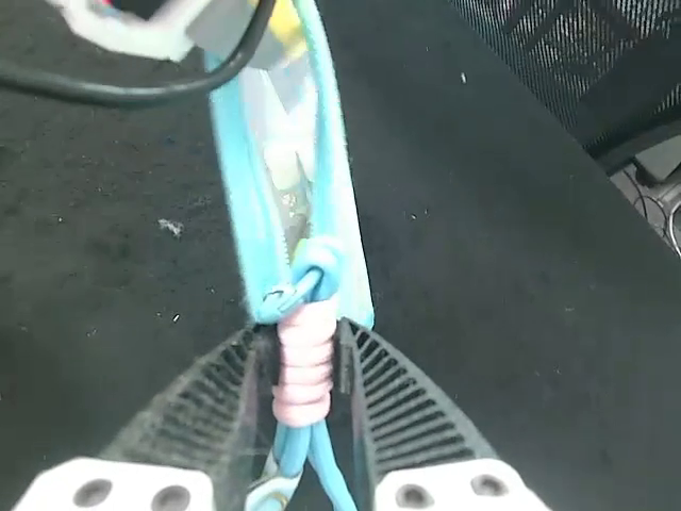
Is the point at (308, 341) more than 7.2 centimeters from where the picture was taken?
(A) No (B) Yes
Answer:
B
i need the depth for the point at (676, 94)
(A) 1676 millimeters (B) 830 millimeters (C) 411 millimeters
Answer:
C
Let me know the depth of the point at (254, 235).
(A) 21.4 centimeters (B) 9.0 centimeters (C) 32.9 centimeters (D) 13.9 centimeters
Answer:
D
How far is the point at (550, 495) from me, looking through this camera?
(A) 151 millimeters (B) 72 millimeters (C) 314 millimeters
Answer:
C
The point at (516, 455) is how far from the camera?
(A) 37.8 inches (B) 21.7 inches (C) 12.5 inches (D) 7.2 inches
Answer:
C
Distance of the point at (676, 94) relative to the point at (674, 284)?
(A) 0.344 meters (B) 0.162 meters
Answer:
B
